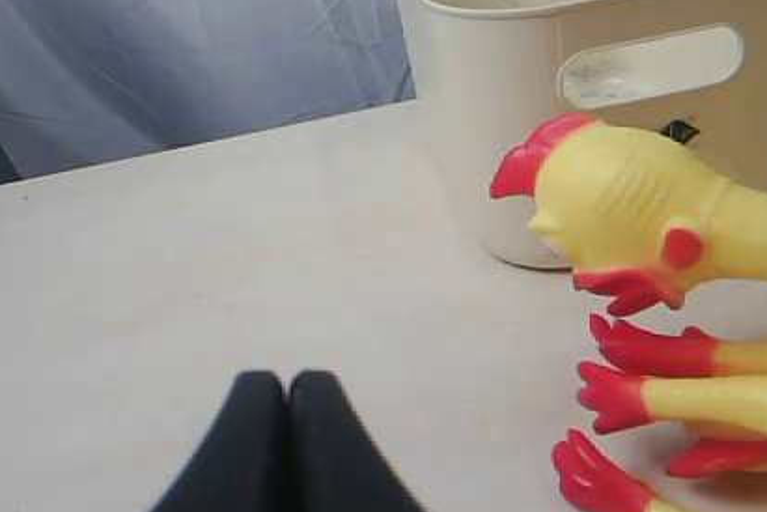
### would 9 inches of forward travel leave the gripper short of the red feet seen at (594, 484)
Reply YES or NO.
NO.

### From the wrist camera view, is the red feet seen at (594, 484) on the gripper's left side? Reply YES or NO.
NO.

